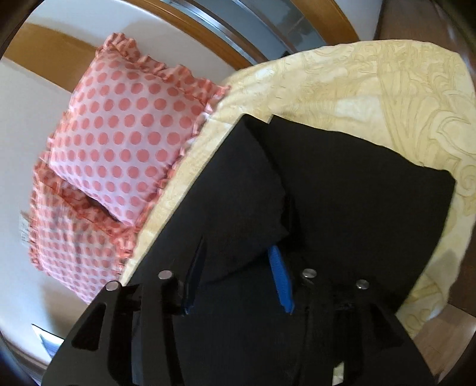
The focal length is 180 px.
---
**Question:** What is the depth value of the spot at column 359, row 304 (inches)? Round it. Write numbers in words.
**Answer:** Two inches

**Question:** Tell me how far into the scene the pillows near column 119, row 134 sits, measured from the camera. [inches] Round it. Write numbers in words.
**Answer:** Thirteen inches

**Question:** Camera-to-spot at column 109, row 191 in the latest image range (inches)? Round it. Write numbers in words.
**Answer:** Fourteen inches

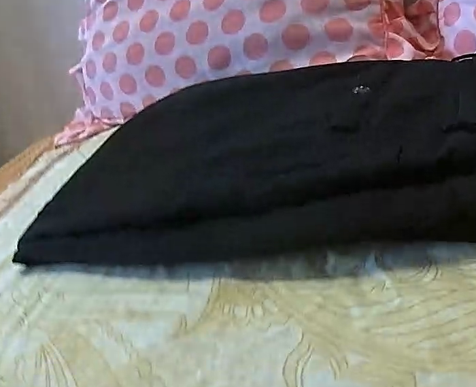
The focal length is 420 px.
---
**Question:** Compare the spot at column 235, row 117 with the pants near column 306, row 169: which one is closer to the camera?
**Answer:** The pants near column 306, row 169

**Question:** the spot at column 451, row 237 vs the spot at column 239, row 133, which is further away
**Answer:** The spot at column 239, row 133

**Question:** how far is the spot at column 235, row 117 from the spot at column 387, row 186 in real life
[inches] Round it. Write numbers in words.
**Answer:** Seven inches

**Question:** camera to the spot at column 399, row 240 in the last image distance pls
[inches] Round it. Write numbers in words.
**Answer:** Seven inches

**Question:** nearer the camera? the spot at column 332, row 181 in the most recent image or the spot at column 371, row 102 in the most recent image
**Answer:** The spot at column 332, row 181 in the most recent image

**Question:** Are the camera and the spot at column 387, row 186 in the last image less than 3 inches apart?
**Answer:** No

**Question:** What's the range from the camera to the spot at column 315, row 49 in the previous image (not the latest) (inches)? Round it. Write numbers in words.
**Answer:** Seven inches

